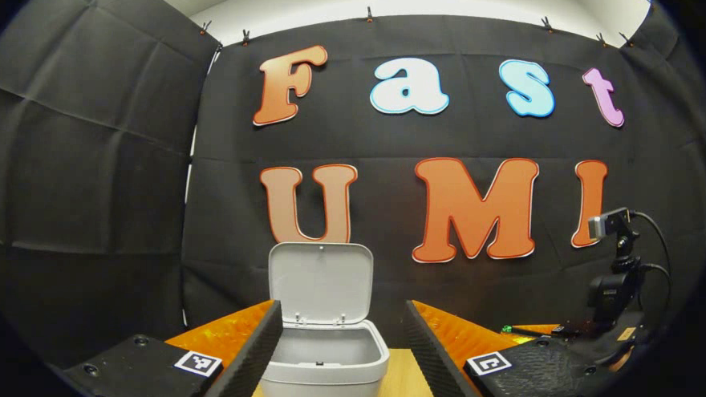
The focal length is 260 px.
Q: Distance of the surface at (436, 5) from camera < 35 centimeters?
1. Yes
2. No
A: 2. No
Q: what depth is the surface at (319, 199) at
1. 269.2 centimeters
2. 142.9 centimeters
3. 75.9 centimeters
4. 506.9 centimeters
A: 3. 75.9 centimeters
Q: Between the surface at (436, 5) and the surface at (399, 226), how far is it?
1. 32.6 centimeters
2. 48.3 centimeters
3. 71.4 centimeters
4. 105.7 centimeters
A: 4. 105.7 centimeters
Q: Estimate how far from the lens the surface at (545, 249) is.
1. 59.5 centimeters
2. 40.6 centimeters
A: 1. 59.5 centimeters
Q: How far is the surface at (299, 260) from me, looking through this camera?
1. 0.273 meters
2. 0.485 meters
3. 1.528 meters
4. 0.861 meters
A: 2. 0.485 meters
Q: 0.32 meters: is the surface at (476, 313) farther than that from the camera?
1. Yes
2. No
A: 1. Yes
